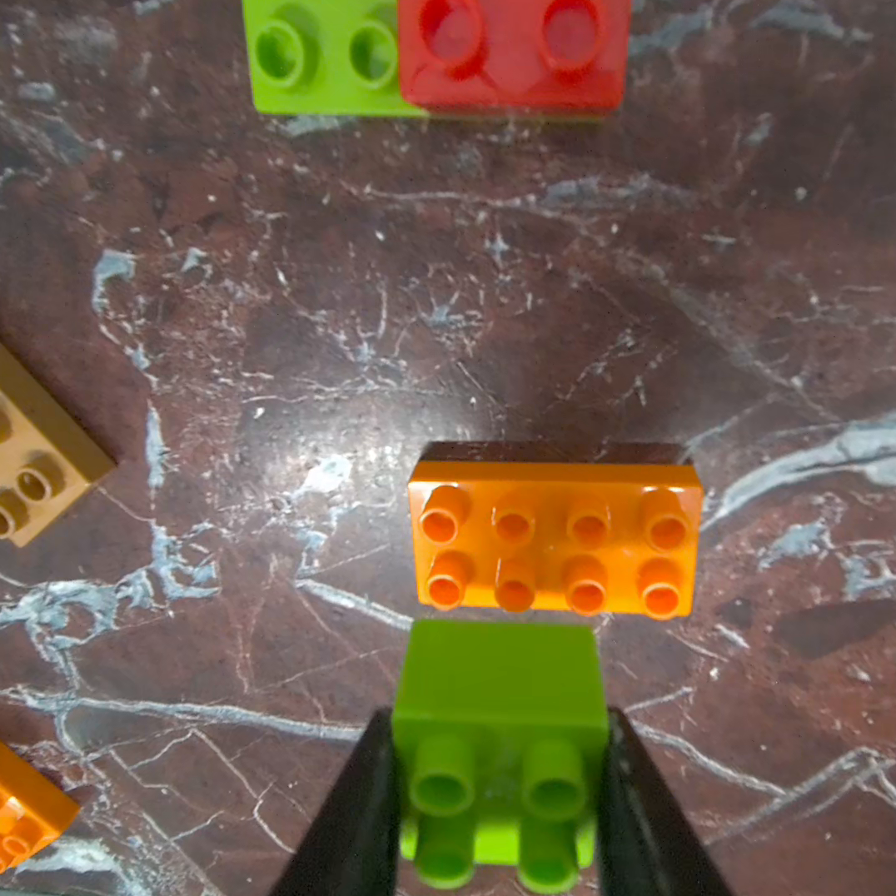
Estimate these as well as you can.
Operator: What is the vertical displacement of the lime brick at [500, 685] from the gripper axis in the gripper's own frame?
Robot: up by 0.013 m
